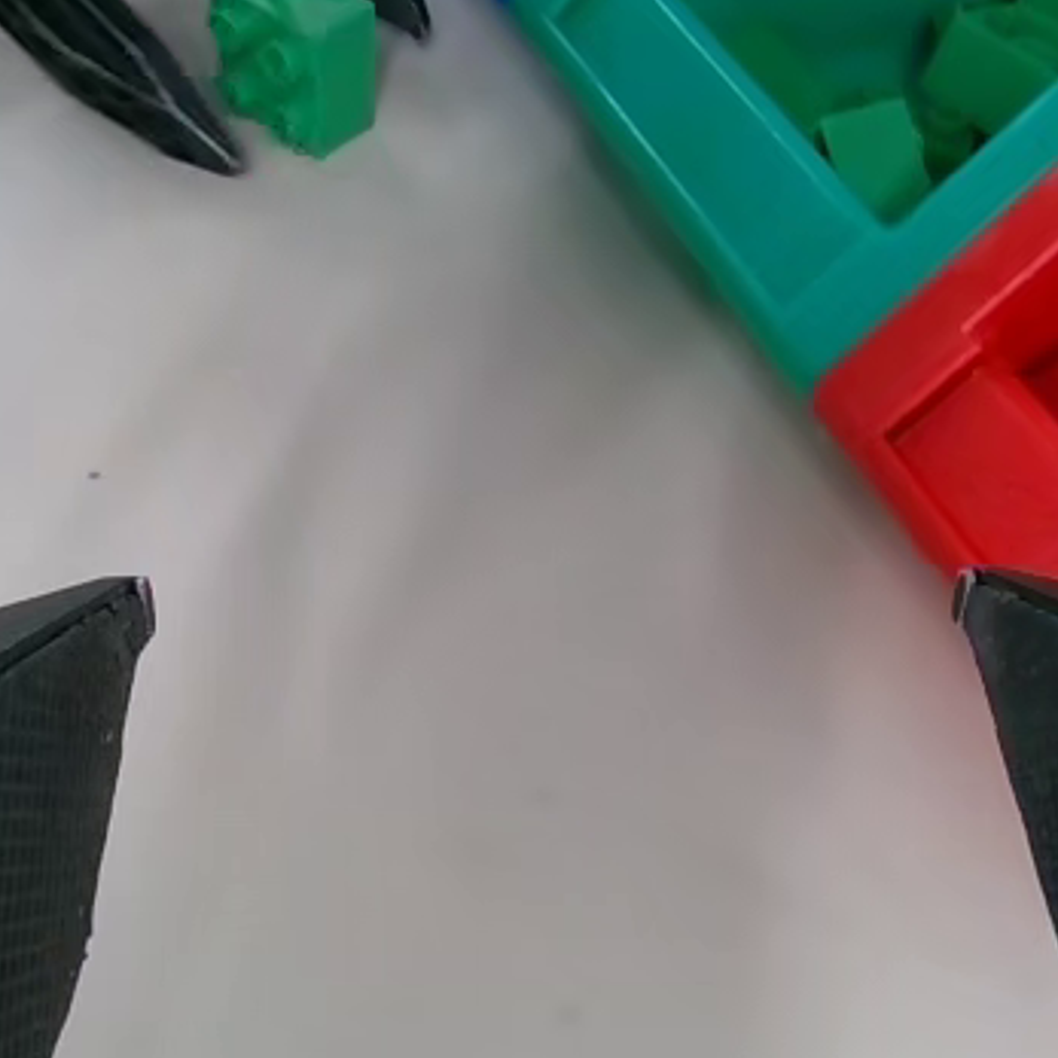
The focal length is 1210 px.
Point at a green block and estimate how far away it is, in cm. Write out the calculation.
Position in the image: (294, 35)
Opposite edges: (221, 53), (376, 53)
Span in pixels = 376 - 221 = 155 px
Physical span ≈ 3.3 cm
Distance from the camera = focal length × physical span / span in pixels = 1210 × 3.3 / 155 = 25.8 cm
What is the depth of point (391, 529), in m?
0.218
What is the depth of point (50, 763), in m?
0.080
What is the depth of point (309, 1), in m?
0.244
